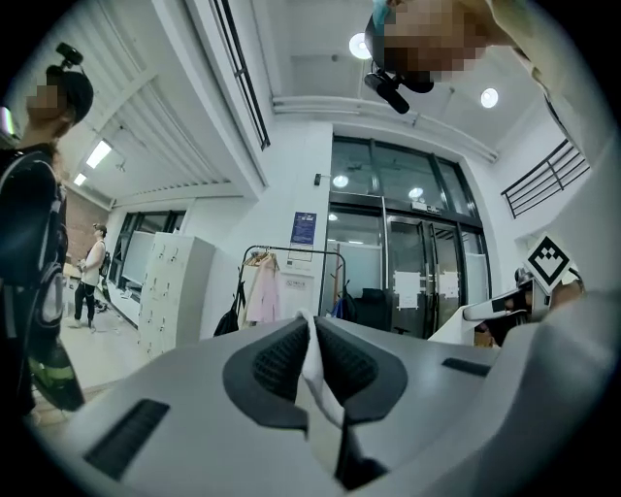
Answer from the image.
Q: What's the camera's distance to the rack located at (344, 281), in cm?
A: Along the camera's viewing axis, the rack located at (344, 281) is 133.8 centimetres out.
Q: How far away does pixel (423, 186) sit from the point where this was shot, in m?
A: The camera is separated from pixel (423, 186) by 2.625 metres.
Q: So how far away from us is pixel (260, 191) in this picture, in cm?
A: Relative to the camera, pixel (260, 191) sits at a depth of 214.6 centimetres.
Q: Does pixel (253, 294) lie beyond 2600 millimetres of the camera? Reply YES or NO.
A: NO
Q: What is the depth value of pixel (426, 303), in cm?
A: Relative to the camera, pixel (426, 303) sits at a depth of 185.5 centimetres.
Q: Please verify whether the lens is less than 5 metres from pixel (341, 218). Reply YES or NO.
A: YES
